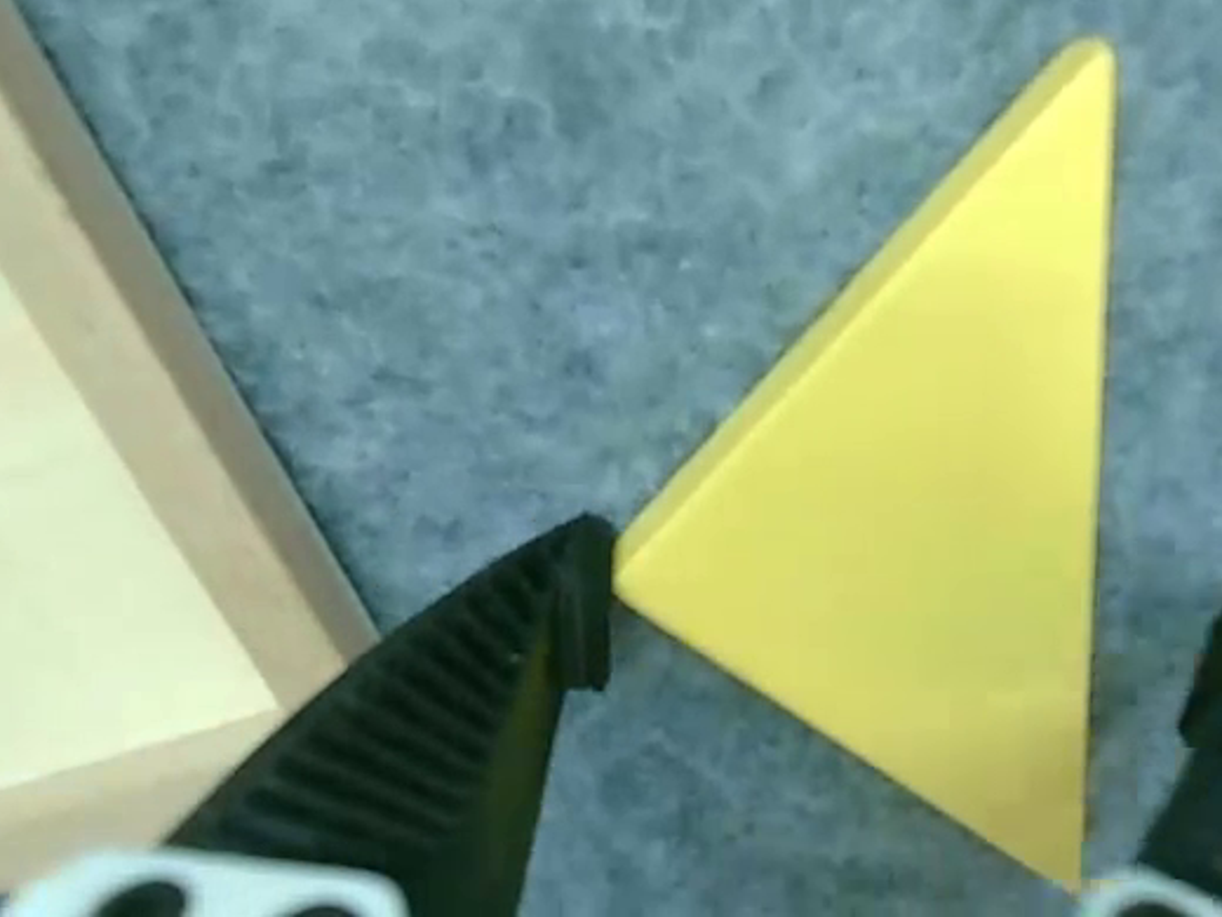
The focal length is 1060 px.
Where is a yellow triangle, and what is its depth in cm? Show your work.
Position in the image: (870, 546)
Edges: (703, 447), (1095, 464)
Apparent size = sqrt((1095 - 703)**2 + (464 - 447)**2) = 392 px
True size ~ 3.7 cm
Distance = focal length * true size / apparent size = 1060 * 3.7 / 392 = 10.0 cm
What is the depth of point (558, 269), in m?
0.10
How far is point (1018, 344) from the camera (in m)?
0.10
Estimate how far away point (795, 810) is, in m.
0.13
